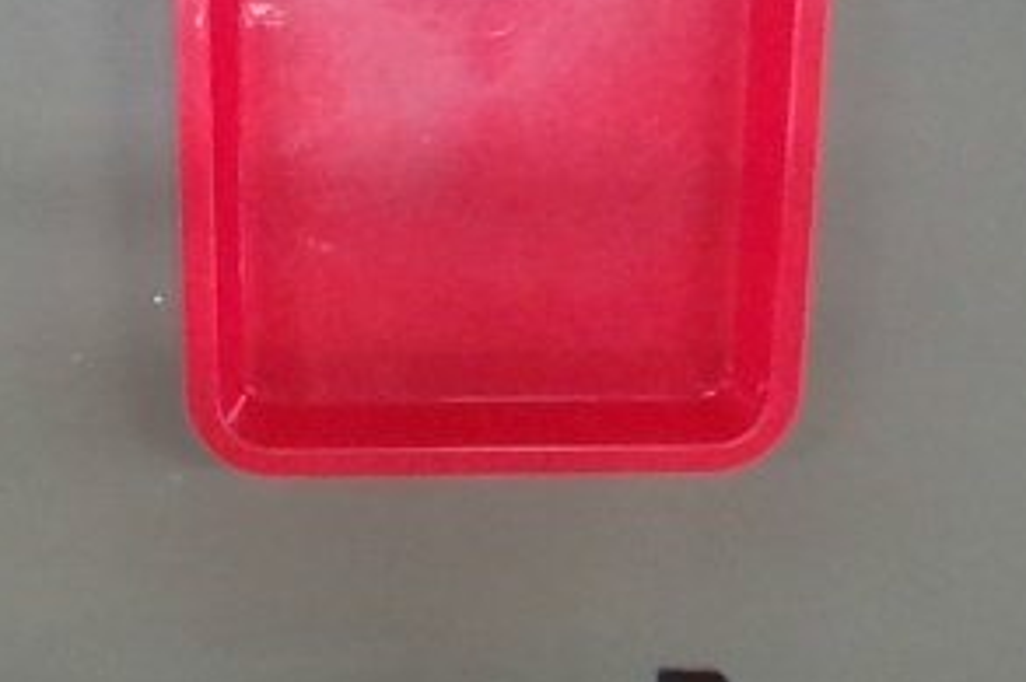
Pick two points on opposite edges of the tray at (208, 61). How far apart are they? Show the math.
Real span: about 26.7 cm
Edge pixels: (176, 71), (824, 71)
Span in pixels = 824 - 176 = 648 px
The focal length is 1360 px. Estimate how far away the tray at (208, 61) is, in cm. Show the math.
Depth = focal length * real span / span in pixels = 1360 * 26.7 / 648 = 56.0 cm
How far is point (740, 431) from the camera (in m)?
0.590
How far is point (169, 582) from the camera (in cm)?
62.4
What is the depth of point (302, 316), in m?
0.599
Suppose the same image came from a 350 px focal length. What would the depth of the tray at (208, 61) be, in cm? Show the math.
Depth = focal length * real span / span in pixels = 350 * 26.7 / 648 = 14.4 cm
